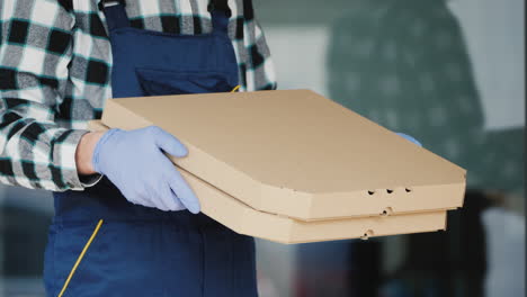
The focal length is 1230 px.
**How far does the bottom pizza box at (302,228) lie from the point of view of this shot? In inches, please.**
roughly 55.0 inches

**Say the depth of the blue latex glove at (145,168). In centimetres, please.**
roughly 146.7 centimetres

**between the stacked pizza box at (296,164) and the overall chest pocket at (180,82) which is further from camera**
the overall chest pocket

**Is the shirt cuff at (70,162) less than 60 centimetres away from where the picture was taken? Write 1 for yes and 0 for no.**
0

